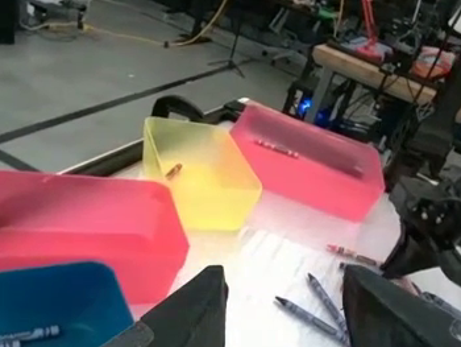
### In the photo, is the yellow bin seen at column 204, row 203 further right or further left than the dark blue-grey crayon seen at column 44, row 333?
right

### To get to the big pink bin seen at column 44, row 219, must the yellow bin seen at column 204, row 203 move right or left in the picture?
left

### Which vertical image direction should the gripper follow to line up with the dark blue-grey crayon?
down

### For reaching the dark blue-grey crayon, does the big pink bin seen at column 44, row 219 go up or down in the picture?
down

